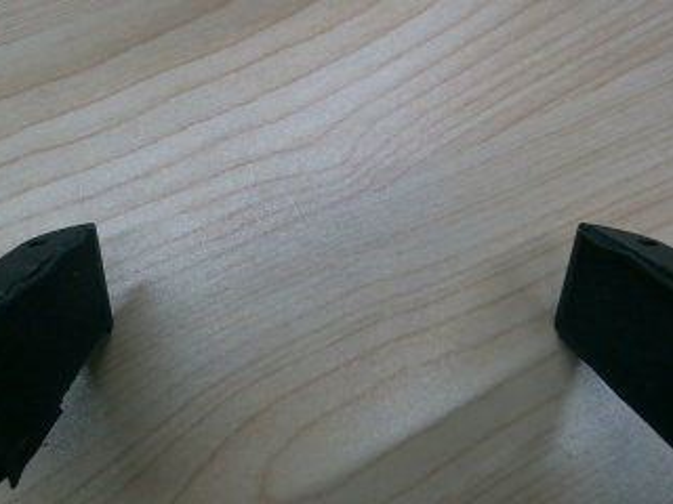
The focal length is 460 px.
distance point <247, 143> and point <518, 484>
[cm] -> 9.6
Camera distance of point <573, 460> in cm? -> 9.5
Estimate depth: point <202, 61>. [cm] -> 12.3
What's the z-distance of point <209, 223> from the camera in cm? -> 10.6
Nearer to camera: point <247, 143>, or point <518, 484>? -> point <518, 484>
How much is the distance from point <202, 61> to point <209, 223> in cm? -> 4.9
What distance is point <594, 181> from the camera at in cm? -> 12.1
